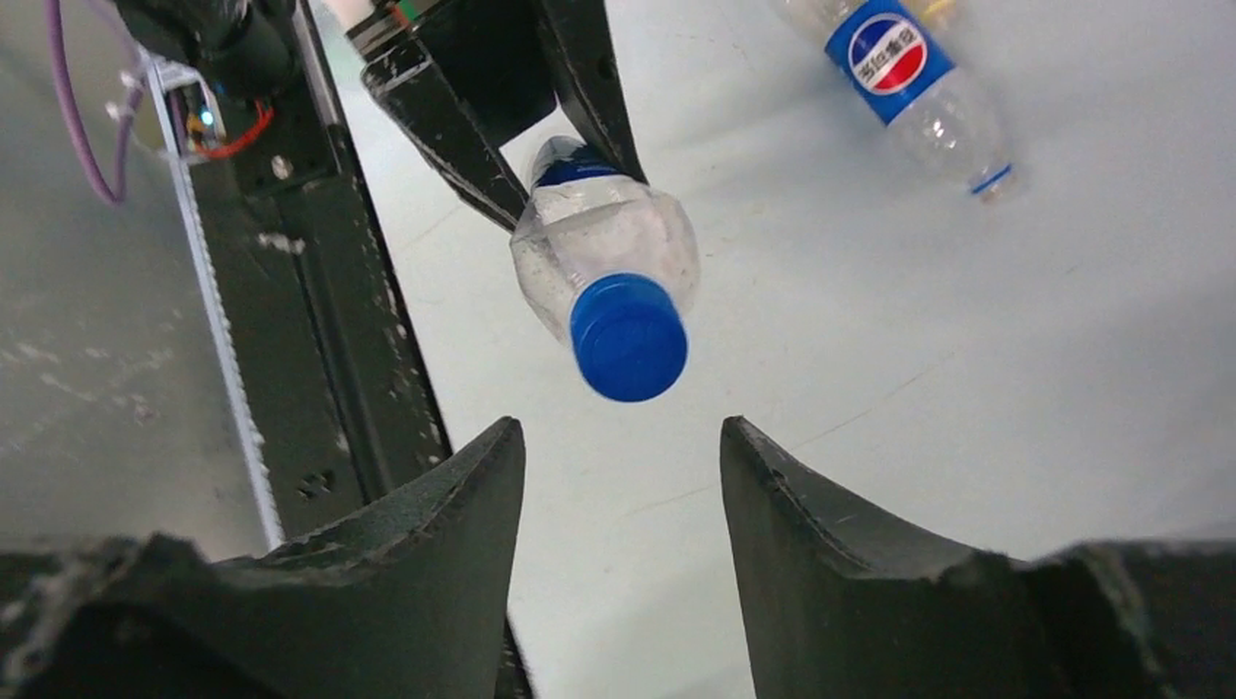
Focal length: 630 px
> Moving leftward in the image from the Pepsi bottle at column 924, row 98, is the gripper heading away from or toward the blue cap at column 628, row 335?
toward
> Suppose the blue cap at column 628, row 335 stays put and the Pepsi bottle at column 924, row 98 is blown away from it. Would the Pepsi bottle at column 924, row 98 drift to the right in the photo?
yes
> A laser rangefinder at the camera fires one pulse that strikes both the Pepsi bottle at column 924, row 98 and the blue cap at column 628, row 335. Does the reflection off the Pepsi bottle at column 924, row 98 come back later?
yes
